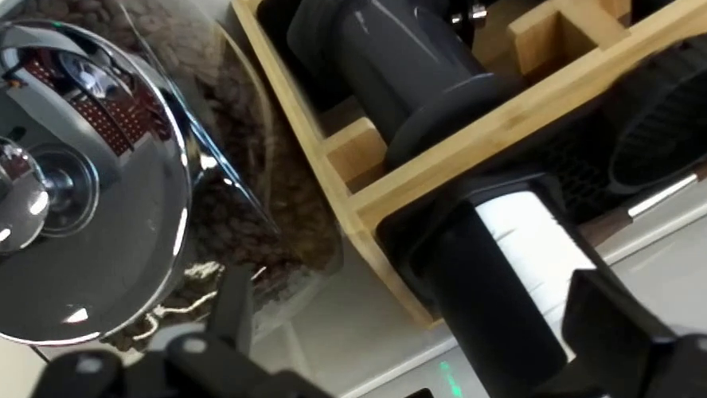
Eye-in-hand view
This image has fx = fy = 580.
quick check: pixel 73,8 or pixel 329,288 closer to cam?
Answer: pixel 73,8
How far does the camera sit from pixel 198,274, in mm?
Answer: about 248 mm
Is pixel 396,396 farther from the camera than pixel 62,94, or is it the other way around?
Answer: pixel 396,396
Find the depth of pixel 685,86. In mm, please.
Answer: about 231 mm
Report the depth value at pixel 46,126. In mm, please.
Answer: about 220 mm
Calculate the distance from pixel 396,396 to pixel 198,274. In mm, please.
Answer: about 151 mm
